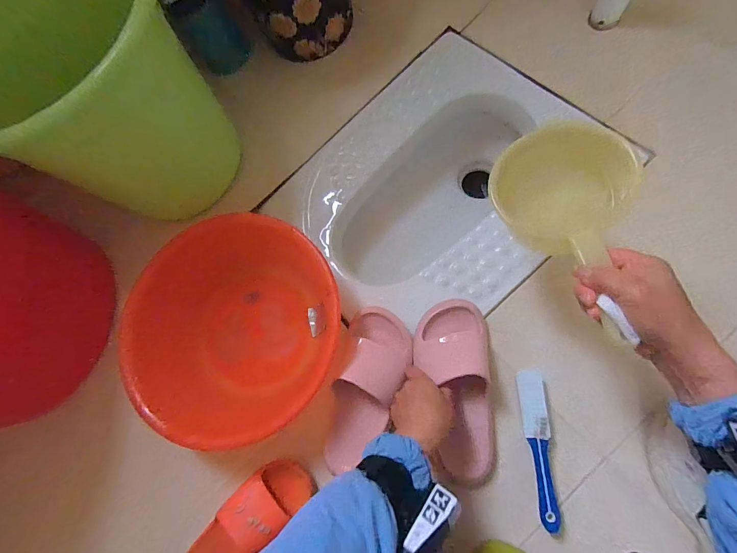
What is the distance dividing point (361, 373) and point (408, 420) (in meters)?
0.100

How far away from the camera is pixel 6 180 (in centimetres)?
57.5

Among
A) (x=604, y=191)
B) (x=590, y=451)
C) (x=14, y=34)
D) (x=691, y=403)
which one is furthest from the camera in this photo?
(x=14, y=34)

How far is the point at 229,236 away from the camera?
58.3 centimetres

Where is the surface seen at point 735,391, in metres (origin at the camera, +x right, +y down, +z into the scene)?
(0.271, 0.085, 0.255)

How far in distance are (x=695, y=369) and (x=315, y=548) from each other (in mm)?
327

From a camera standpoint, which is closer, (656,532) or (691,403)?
(691,403)

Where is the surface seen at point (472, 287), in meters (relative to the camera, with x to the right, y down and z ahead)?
(0.168, 0.019, 0.558)

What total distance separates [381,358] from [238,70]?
0.703 m

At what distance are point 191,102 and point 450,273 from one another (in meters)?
0.564

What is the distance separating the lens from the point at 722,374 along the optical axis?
260 mm

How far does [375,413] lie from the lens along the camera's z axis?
20.25 inches

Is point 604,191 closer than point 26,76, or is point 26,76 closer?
point 604,191

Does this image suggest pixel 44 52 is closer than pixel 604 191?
No

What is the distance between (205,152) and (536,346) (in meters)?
0.694

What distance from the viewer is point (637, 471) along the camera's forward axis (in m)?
0.454

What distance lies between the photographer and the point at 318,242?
0.661 meters

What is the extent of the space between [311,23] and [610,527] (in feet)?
3.057

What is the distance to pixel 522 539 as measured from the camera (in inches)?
18.38

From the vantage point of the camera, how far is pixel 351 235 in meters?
0.682

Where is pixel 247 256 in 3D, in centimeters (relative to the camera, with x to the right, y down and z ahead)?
(-21.1, -3.4, 60.1)

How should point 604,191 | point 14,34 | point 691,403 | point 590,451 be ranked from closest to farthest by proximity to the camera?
point 691,403 → point 604,191 → point 590,451 → point 14,34

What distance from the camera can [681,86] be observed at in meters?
0.600
